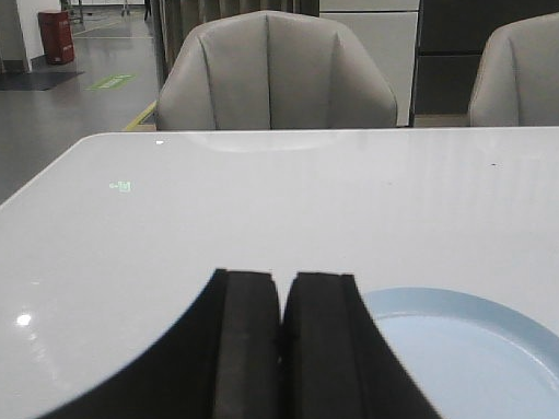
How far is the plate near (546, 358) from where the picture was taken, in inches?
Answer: 14.8 inches.
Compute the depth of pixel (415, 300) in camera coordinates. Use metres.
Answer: 0.433 metres.
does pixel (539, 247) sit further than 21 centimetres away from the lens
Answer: Yes.
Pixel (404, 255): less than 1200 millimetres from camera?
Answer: Yes.
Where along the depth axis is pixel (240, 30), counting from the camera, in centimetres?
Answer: 113.8 centimetres.
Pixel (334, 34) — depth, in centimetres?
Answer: 113.3 centimetres.
